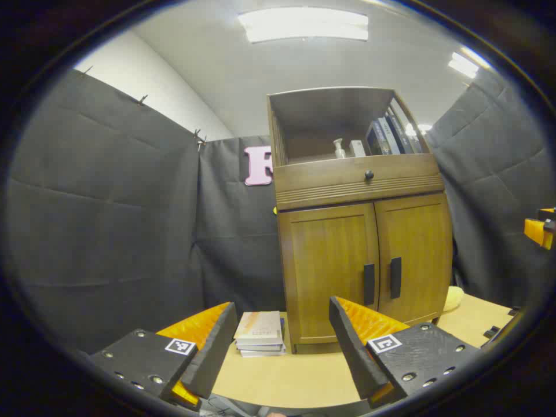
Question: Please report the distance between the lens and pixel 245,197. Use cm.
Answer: Roughly 138.8 cm

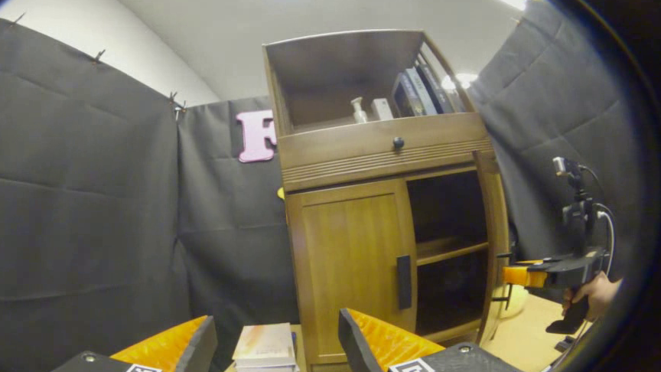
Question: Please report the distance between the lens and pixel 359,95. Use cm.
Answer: Roughly 117.4 cm

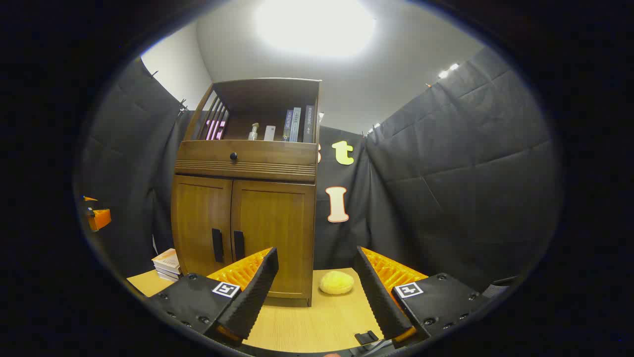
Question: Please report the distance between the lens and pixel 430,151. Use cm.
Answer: Roughly 69.6 cm

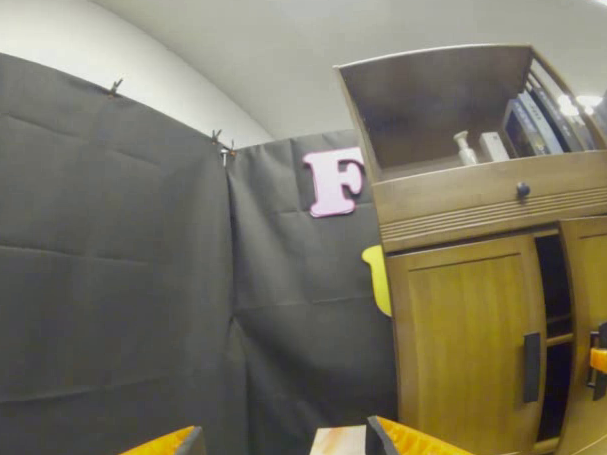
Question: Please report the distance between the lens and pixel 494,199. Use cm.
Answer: Roughly 60.9 cm

